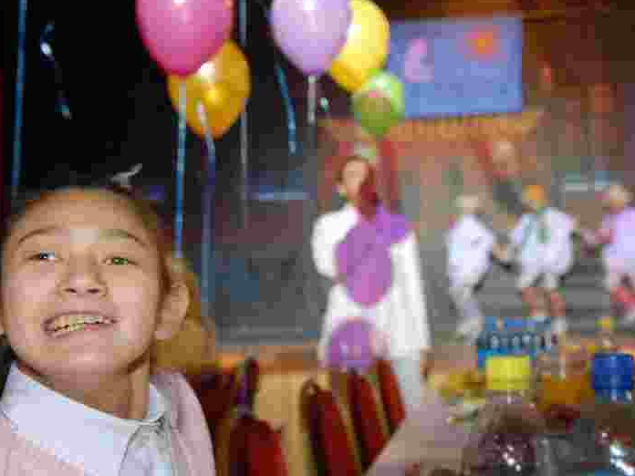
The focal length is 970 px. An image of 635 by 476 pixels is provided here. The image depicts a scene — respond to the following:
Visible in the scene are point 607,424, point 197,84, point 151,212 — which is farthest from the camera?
point 197,84

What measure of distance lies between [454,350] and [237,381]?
4284 mm

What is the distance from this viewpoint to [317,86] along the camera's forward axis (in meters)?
7.38

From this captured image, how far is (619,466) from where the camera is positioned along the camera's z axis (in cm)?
98

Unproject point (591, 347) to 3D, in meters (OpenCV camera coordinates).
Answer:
(1.03, 0.41, 3.60)

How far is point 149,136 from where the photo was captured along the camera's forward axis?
744cm

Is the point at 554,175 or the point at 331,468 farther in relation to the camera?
the point at 554,175

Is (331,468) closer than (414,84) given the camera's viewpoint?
Yes

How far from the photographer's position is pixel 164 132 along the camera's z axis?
24.4ft

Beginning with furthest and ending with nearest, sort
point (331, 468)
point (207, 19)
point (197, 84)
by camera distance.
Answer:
point (197, 84), point (207, 19), point (331, 468)

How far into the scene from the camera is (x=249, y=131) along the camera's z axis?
740 cm

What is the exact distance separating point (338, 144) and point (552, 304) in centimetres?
196

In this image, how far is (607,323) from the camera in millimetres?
4563

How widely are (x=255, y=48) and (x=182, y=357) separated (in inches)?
257

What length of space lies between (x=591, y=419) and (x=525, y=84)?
634 cm

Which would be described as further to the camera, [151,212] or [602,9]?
[602,9]

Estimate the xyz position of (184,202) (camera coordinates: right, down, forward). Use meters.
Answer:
(-1.00, -0.27, 7.36)

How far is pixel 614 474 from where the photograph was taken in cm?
97

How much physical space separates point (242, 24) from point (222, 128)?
2227 mm

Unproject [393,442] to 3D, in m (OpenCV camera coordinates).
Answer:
(0.18, 0.48, 2.27)

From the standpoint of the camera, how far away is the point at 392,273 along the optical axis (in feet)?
21.8

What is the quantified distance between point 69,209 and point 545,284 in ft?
21.0

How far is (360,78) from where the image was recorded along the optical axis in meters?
5.00
